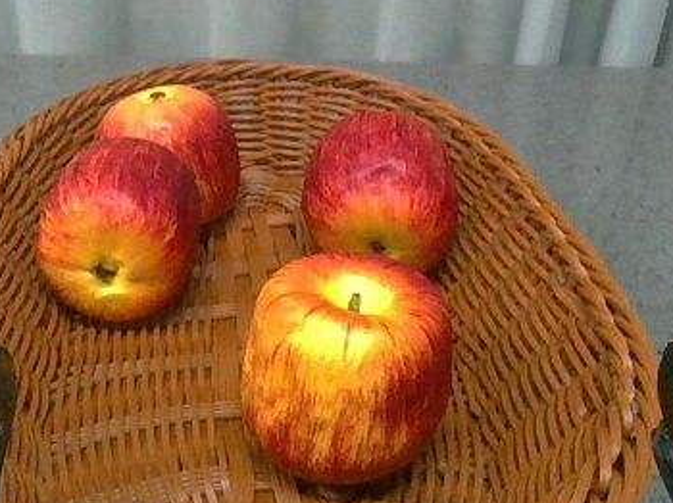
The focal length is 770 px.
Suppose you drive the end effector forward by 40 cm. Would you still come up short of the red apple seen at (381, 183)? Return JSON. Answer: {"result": false}
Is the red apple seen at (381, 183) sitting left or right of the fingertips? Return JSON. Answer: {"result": "right"}
